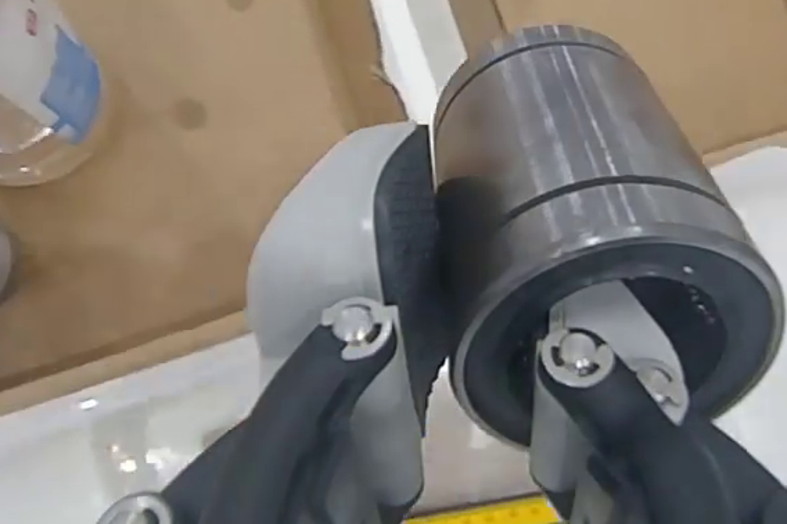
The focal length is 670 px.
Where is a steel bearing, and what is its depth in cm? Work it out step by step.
Location: (586, 155)
Endpoints: (438, 250), (729, 205)
Span in the image = sqrt((729 - 438)**2 + (250 - 205)**2) = 294 px
True span ~ 5.0 cm
Depth = focal length * true span / span in the image = 670 * 5.0 / 294 = 11.4 cm
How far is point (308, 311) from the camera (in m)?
0.105
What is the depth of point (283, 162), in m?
0.290
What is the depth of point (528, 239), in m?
0.102
